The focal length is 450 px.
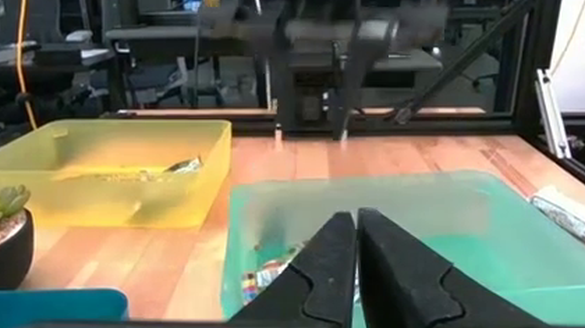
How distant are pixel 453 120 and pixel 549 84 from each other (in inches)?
6.31

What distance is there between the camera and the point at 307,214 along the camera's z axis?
446 mm

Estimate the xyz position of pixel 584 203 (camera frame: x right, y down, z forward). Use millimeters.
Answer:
(349, 48, 527)

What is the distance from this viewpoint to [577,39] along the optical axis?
0.752 meters

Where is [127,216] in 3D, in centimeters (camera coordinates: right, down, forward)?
(-17.5, 5.5, 48.3)

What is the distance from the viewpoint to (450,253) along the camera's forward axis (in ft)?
1.412

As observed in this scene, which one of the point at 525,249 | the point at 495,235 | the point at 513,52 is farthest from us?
the point at 513,52

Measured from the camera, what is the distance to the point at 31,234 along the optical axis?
0.387m

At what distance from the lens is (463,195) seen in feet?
1.461

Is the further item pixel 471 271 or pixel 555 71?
pixel 555 71

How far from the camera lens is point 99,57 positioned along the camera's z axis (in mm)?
1924

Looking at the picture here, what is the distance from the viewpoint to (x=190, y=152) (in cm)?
64.5

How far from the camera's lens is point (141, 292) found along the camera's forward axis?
387mm

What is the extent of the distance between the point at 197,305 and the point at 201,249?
83mm

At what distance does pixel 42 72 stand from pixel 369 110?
159.1cm

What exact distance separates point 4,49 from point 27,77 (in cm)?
20.3

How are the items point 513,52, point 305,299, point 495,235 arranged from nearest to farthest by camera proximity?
point 305,299 < point 495,235 < point 513,52

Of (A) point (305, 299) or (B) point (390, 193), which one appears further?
(B) point (390, 193)

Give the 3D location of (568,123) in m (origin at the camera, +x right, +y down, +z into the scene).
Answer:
(0.483, -0.072, 0.769)

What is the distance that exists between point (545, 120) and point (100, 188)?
0.648 m

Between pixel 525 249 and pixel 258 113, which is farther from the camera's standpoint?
pixel 258 113

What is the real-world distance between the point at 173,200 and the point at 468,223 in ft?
0.992

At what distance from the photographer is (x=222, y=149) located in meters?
0.565
